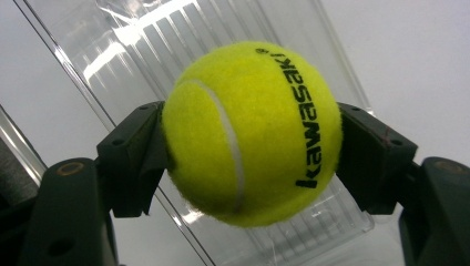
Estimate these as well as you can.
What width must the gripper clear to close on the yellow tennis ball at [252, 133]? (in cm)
My estimate is 5.2cm.
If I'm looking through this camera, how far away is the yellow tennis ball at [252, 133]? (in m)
That's 0.057m.
